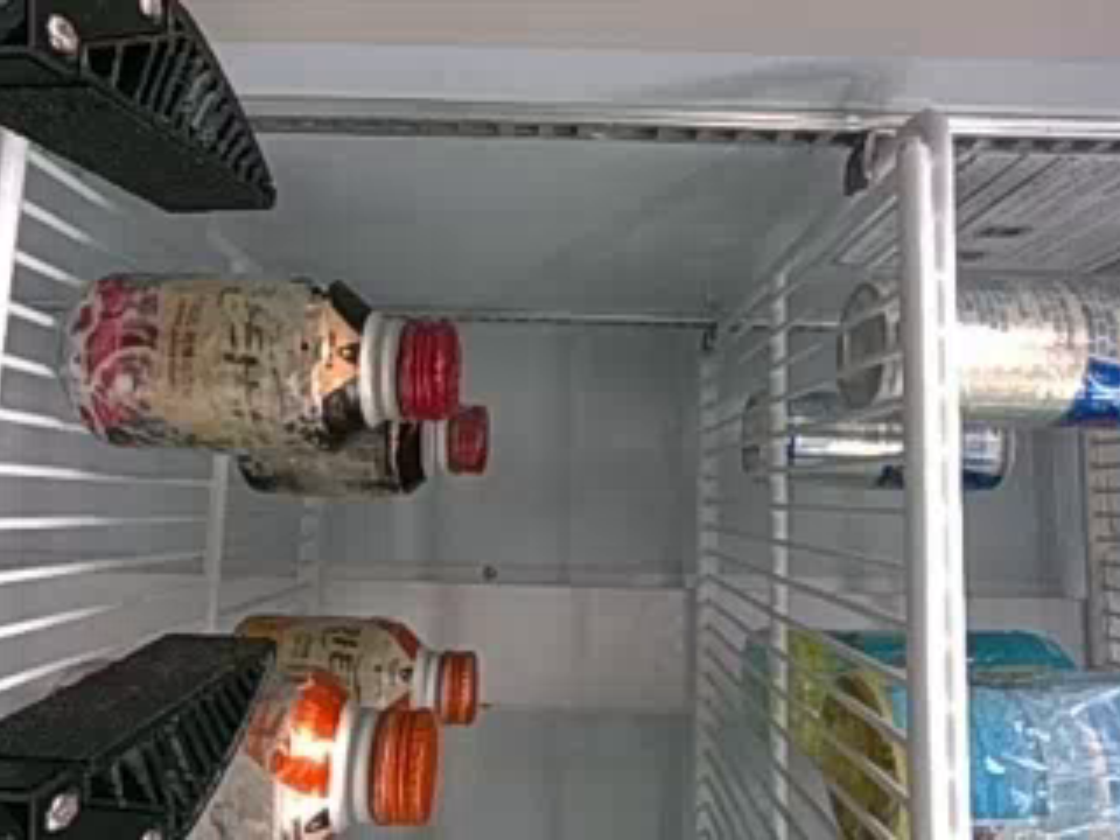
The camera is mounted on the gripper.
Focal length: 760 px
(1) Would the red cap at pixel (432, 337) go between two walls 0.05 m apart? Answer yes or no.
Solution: yes
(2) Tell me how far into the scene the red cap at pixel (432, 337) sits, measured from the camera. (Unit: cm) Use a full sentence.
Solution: From where the picture was taken, the red cap at pixel (432, 337) is about 26.8 cm away.
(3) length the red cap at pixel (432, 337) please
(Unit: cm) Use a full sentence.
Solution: The longest visible dimension of the red cap at pixel (432, 337) is 3.3 cm.
